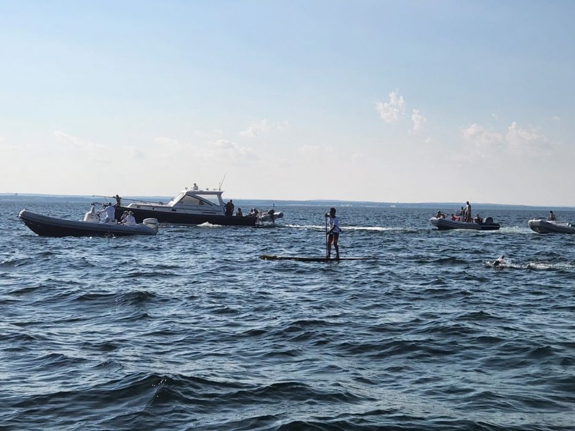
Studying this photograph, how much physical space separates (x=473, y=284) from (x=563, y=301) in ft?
11.7

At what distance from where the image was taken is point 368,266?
24.8 meters

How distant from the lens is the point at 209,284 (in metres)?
18.8

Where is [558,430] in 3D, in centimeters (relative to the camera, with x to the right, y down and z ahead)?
(305, 242, 740)

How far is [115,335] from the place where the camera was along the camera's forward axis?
11775 mm

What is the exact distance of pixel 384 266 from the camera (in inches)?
977

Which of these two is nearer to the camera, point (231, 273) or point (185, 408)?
point (185, 408)

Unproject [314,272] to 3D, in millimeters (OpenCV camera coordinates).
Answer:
(906, 1941, 22537)

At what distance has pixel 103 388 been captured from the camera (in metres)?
8.63

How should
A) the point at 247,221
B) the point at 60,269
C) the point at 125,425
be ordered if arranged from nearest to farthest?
the point at 125,425 → the point at 60,269 → the point at 247,221

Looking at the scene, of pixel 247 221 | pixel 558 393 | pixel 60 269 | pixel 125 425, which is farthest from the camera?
pixel 247 221

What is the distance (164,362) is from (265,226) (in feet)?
149

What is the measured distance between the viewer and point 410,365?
10.2 m

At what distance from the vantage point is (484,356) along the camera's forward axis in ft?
35.1

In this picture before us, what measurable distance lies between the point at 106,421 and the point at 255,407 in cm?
175

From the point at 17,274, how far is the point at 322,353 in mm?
12833

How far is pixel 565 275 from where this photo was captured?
21944mm

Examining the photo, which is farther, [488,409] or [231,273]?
[231,273]

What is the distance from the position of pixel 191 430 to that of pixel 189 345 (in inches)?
151

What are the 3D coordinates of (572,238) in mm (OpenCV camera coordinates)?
(19302, 1586, 44535)

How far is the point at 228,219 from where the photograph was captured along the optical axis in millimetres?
50438

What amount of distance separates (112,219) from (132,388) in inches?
1139

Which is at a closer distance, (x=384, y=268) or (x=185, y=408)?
(x=185, y=408)
